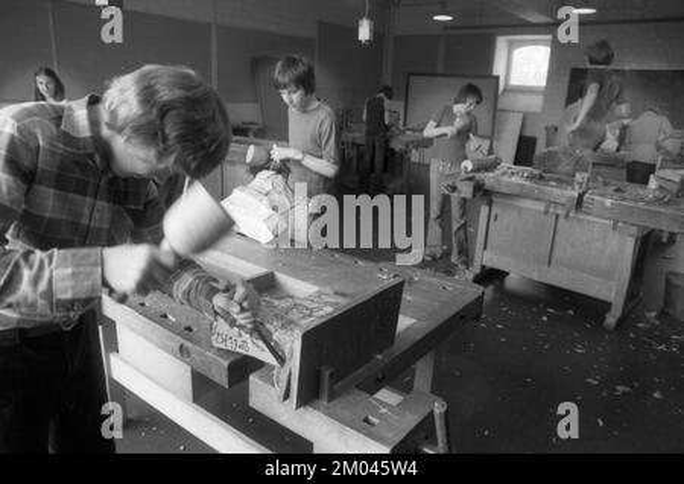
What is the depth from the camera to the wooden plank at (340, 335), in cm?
116.1
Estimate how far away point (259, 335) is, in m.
1.181
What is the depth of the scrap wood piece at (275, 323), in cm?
123.7
